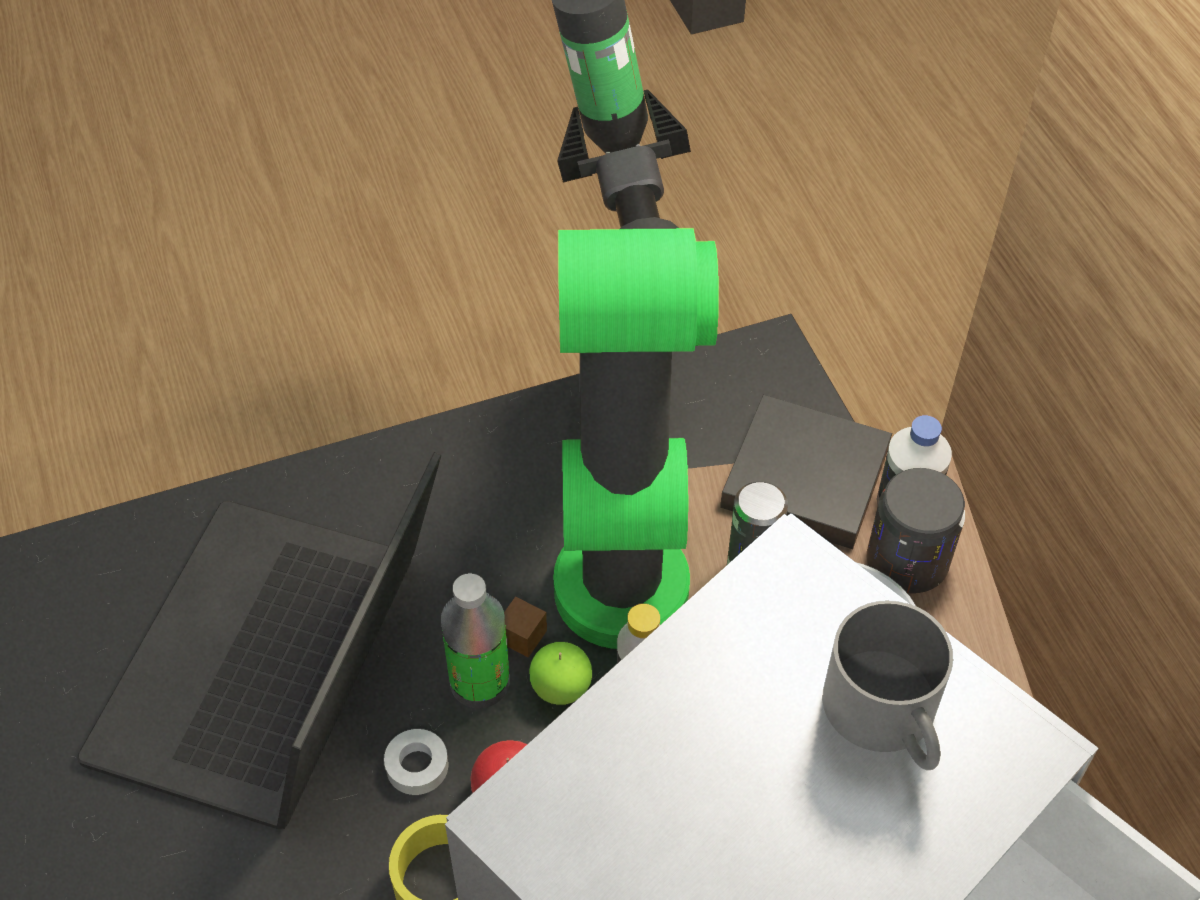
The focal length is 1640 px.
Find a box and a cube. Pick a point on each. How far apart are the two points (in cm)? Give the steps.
Box: pixel (812, 466), depth: about 177.2 cm
Cube: pixel (524, 626), depth: about 164.6 cm
Gap in the image plane: about 34.4 cm
Depth gap = 177.2 - 164.6 = 12.6 cm
Total distance = sqrt(gap in the image plane^2 + depth gap^2) = sqrt(34.4^2 + 12.6^2) = 36.6 cm
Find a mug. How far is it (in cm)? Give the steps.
Location: (888, 669)
Edge pixels: (877, 751), (898, 601)
Size in the image = sqrt((898 - 877)^2 + (751 - 601)^2) = 151 px
Physical size: about 11.3 cm
Distance from the camera = focal length * physical size / size in the image = 1640 * 11.3 / 151 = 122.7 cm
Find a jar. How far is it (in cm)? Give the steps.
Location: (917, 529)
Edge pixels: (875, 517), (957, 542)
Size in the image = sqrt((957 - 875)^2 + (542 - 517)^2) = 86 px
Physical size: about 8.5 cm
Distance from the camera = focal length * physical size / size in the image = 1640 * 8.5 / 86 = 162.1 cm
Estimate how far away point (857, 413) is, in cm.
284.0
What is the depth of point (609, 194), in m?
1.752
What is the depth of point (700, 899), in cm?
117.5
